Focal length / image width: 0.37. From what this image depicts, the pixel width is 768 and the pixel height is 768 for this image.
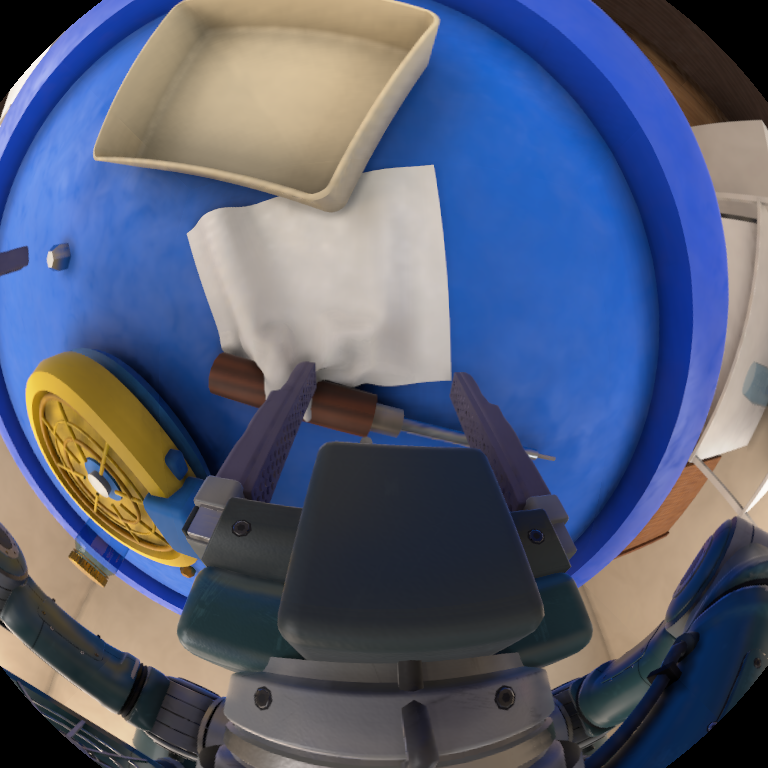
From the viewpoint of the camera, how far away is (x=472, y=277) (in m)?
0.164

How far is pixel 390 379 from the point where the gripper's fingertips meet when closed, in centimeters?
1.9

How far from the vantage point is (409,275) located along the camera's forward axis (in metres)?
0.161

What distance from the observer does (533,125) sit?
11.3cm

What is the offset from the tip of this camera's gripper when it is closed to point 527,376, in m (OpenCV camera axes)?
(0.106, -0.003, 0.026)

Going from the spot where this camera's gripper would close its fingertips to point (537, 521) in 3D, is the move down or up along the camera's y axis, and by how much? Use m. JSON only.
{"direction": "down", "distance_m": 0.037}

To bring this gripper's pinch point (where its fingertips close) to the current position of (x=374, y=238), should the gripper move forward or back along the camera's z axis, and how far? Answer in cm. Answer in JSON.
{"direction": "back", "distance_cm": 2.2}

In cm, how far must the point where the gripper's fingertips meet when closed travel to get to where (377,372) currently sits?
1.3

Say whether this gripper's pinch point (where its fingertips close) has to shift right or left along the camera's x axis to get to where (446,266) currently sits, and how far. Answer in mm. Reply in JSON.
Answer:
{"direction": "right", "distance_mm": 37}

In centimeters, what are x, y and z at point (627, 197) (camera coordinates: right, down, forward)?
(18.4, -14.1, 12.7)

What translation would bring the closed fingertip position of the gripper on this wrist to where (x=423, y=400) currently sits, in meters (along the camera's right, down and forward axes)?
(0.028, 0.014, 0.034)

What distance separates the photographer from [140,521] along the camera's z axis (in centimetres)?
19.0

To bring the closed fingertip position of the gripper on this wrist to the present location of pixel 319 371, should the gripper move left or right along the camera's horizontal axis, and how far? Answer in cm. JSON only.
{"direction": "left", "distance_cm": 4.1}

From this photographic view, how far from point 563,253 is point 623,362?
117 mm

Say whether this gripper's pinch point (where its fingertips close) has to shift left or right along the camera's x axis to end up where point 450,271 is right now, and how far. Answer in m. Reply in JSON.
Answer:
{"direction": "right", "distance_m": 0.040}

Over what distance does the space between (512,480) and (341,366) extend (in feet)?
0.405

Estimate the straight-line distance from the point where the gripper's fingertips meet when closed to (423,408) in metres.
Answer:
0.051

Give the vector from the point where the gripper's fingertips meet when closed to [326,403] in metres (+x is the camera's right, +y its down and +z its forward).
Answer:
(-0.035, 0.014, 0.003)

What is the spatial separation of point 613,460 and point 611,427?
5.7 cm

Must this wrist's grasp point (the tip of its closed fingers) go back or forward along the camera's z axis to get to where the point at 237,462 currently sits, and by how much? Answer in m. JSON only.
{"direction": "back", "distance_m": 0.086}
